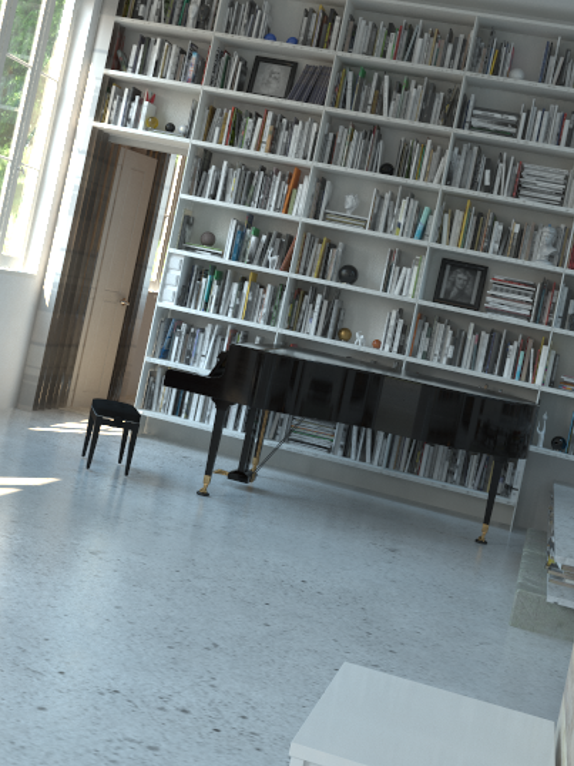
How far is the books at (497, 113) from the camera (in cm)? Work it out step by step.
Edges: (471, 113), (518, 114)
Actual size ~ 29.9 cm
Size in the image = sqrt((518 - 471)**2 + (114 - 113)**2) = 47 px
Focal length ~ 1260 px
Depth = focal length * actual size / size in the image = 1260 * 29.9 / 47 = 801.6 cm
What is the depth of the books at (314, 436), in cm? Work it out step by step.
Edges: (290, 433), (333, 438)
Actual size ~ 28.1 cm
Size in the image = sqrt((333 - 290)**2 + (438 - 433)**2) = 43 px
Depth = focal length * actual size / size in the image = 1260 * 28.1 / 43 = 823.4 cm
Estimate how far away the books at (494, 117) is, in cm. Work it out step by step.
Edges: (470, 116), (518, 122)
Actual size ~ 30.8 cm
Size in the image = sqrt((518 - 470)**2 + (122 - 116)**2) = 48 px
Depth = focal length * actual size / size in the image = 1260 * 30.8 / 48 = 808.5 cm
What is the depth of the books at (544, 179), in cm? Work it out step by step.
Edges: (521, 178), (568, 177)
Actual size ~ 29.9 cm
Size in the image = sqrt((568 - 521)**2 + (178 - 177)**2) = 47 px
Depth = focal length * actual size / size in the image = 1260 * 29.9 / 47 = 801.6 cm
